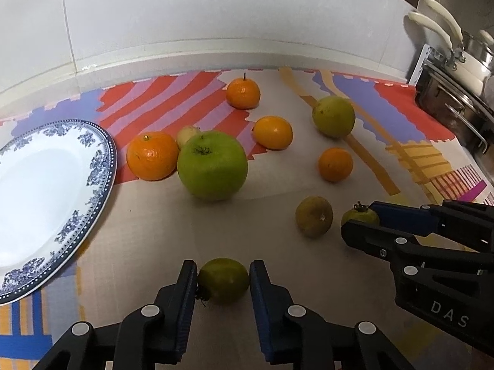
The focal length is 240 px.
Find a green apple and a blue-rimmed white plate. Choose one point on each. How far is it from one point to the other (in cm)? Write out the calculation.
Green apple: pixel (211, 165), depth ≈ 14.6 cm
Blue-rimmed white plate: pixel (32, 203), depth ≈ 16.2 cm
Difference across the image ≈ 16.6 cm
Depth difference = 16.2 - 14.6 = 1.6 cm
Distance = √(difference across the image² + depth difference²) = √(16.6² + 1.6²) = 16.7 cm
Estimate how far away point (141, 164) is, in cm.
16.9
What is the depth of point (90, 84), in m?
0.263
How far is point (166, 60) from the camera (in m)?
0.277
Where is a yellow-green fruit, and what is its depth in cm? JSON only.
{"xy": [333, 112], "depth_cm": 21.5}
